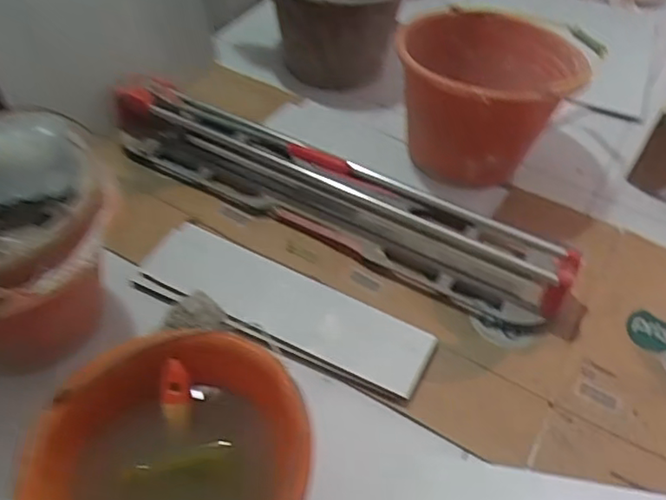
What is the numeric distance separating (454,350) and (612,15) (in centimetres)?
103.5

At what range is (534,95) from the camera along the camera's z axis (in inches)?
33.76

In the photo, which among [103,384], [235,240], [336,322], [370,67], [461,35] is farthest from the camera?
[370,67]

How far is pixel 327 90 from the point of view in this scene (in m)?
1.232

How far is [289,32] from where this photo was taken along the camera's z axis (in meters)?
1.138

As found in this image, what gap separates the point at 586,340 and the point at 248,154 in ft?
1.878

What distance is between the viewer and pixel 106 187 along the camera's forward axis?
72.5 centimetres

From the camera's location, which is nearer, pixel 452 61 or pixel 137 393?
pixel 137 393

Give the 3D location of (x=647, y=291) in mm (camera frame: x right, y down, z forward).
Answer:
(462, 61, 915)

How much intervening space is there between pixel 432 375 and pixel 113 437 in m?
0.388

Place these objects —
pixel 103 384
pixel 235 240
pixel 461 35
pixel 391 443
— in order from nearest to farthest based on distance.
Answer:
pixel 103 384, pixel 391 443, pixel 235 240, pixel 461 35

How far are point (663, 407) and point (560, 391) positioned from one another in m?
0.131

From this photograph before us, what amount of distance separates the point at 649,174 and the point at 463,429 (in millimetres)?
589

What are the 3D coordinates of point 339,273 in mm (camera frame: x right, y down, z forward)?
(9, 33, 894)

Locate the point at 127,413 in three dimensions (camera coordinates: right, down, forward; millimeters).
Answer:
(-202, 161, 613)

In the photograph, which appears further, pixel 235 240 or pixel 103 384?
pixel 235 240

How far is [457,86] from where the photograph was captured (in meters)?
0.855

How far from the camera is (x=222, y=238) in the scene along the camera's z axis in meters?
0.921

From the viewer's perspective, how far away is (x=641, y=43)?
4.595 ft

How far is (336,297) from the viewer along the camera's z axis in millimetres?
860

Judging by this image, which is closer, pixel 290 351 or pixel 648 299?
pixel 290 351

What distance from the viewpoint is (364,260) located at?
0.906 meters

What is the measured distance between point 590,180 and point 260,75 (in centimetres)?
63.8
